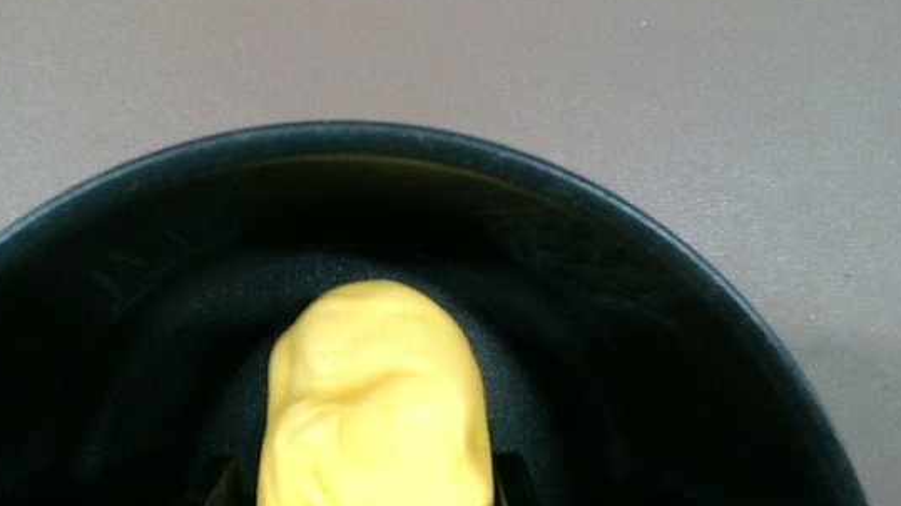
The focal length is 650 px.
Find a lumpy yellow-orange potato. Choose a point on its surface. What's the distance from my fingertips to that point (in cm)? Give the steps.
Where the fingertips would meet: pixel (364, 481), depth ~ 16.4 cm
Lumpy yellow-orange potato: pixel (375, 470), depth ~ 12.7 cm
Forward = object depth - fingertip depth = 12.7 - 16.4 = -3.7 cm
Right of the fingertips ~ 0.5 cm
Down from the fingertips ~ -1.6 cm
Straight-line distance = sqrt(forward**2 + right**2 + down**2) = sqrt((-3.7)**2 + 0.5**2 + (-1.6)**2) = 4.1 cm
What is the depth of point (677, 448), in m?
0.146
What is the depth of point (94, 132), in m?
0.185
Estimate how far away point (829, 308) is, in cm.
18.9
